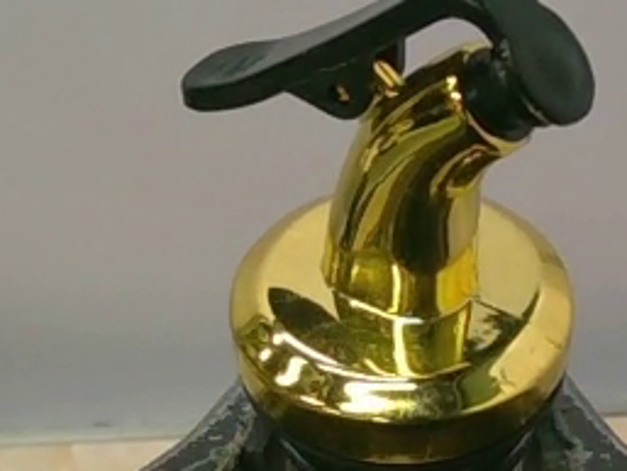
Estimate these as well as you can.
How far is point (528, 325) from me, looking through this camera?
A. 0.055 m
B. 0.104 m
B. 0.104 m

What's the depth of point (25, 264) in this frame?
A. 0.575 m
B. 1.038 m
A. 0.575 m

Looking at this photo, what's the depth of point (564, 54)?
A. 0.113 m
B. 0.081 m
B. 0.081 m

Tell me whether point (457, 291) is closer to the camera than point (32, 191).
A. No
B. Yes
B. Yes

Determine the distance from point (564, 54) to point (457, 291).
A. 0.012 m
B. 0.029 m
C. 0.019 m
B. 0.029 m

